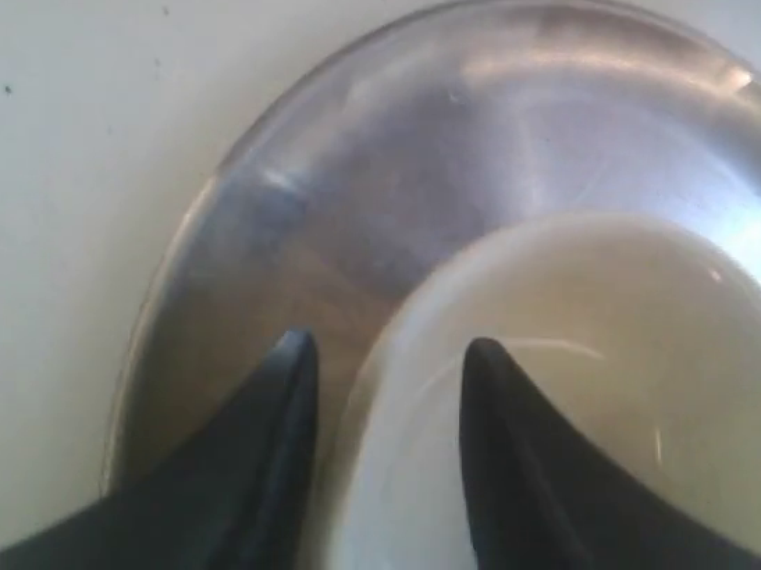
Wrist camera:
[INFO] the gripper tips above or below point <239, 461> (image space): above
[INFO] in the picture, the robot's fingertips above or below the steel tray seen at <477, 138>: below
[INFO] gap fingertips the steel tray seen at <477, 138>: 95mm
